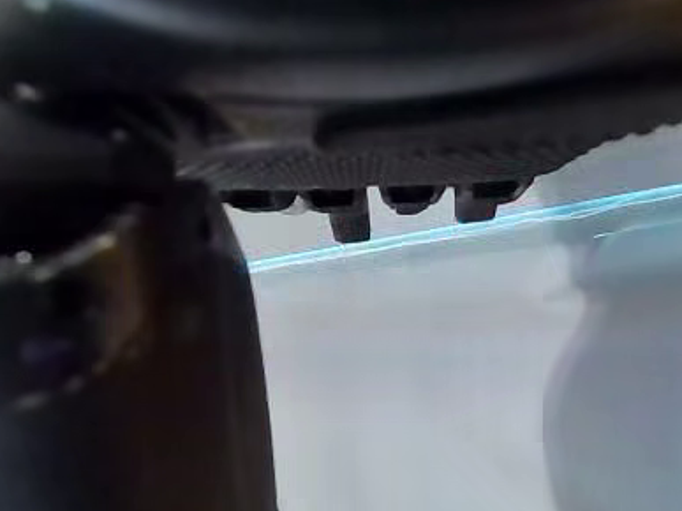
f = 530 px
Would the surface at (229, 451) be more than 0.1 m from the camera in this shot?
(A) Yes
(B) No
(B) No

Tell me how far into the scene the surface at (489, 143) sits, measured from the camera.
(A) 0.02 m
(B) 0.13 m
(C) 0.03 m
(D) 0.07 m
(D) 0.07 m

Would you say the surface at (288, 124) sits under 0.13 m away from the camera?
(A) Yes
(B) No
(A) Yes

What distance is the surface at (404, 44) from the camera at?
(A) 0.02 m
(B) 0.03 m
(C) 0.01 m
(D) 0.05 m
(D) 0.05 m

